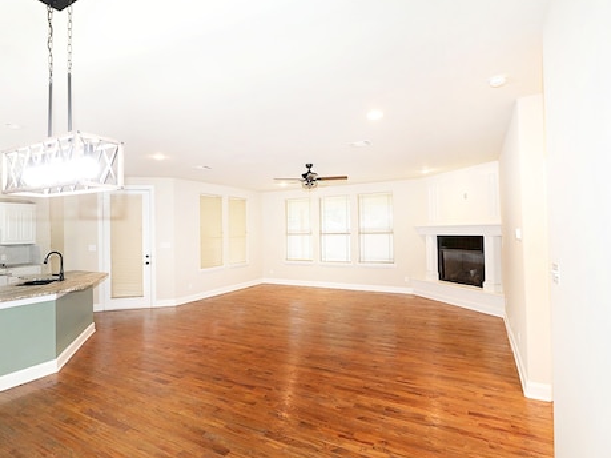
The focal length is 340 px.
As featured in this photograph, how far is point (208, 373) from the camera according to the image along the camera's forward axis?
3.59 m

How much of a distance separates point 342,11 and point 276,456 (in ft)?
9.03

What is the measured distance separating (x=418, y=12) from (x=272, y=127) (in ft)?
7.03

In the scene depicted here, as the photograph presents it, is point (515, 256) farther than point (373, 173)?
No

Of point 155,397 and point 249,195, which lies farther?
point 249,195

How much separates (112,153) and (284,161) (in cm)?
348

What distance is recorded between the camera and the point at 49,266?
6.15 meters

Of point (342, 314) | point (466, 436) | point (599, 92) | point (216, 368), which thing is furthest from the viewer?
point (342, 314)

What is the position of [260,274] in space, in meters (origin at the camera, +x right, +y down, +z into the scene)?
(-1.36, 1.31, 9.72)

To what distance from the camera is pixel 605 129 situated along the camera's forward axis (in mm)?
1274

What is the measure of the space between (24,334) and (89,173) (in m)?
2.29

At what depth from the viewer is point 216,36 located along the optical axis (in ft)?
6.49

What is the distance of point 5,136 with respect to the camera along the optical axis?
366 cm

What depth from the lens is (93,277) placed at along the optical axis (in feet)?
14.4

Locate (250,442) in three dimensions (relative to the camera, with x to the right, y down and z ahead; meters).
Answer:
(-0.41, 1.52, 2.44)

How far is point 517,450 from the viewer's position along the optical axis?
2.52 m

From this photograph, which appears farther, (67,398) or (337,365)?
(337,365)

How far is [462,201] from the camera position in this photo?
708cm

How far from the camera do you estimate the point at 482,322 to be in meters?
5.79

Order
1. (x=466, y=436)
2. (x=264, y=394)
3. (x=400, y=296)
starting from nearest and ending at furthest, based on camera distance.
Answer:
(x=466, y=436) < (x=264, y=394) < (x=400, y=296)

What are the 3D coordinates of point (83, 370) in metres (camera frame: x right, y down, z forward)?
(-2.46, 1.56, 3.53)

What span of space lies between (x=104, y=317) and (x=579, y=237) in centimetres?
651

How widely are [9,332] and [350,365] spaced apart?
355 cm
